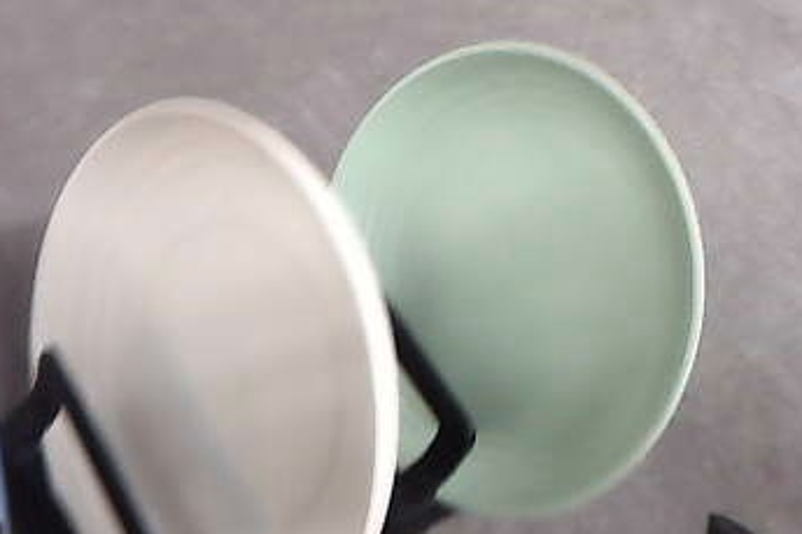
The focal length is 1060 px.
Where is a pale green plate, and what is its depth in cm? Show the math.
Pixel: (518, 194)
Edges: (466, 50), (610, 484)
Size in the image = √((610 - 466)² + (484 - 50)²) = 457 px
True size ≈ 19.5 cm
Distance from the camera = focal length × true size / size in the image = 1060 × 19.5 / 457 = 45.2 cm
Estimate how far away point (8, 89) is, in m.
0.598
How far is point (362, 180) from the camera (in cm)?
51.4
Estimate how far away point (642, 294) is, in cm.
43.2
